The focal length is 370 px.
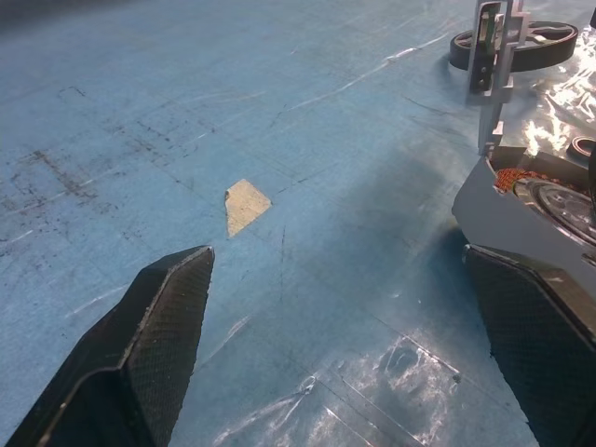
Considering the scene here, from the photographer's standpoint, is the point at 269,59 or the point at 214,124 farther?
the point at 269,59

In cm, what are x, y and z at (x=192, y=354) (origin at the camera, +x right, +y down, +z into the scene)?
(-2.5, 3.1, 8.8)

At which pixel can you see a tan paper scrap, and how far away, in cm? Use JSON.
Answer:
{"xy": [244, 205], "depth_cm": 17.9}

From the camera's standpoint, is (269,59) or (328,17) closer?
(269,59)

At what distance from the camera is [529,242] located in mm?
120

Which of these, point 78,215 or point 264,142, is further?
point 264,142

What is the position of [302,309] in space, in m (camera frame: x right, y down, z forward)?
(0.001, 0.033, 0.143)

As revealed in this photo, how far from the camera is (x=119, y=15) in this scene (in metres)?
0.327

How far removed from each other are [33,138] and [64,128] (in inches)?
0.67

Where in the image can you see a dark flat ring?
[549,38]

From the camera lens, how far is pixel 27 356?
127 mm

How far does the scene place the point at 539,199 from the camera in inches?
5.29

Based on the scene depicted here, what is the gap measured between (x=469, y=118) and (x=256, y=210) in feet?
0.527

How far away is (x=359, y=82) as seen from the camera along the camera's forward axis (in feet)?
0.872

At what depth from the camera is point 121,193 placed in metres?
0.181

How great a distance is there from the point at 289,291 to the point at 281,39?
0.798ft

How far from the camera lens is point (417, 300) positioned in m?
0.148

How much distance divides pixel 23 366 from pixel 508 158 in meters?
0.203

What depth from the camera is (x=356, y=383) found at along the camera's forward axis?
4.94 inches
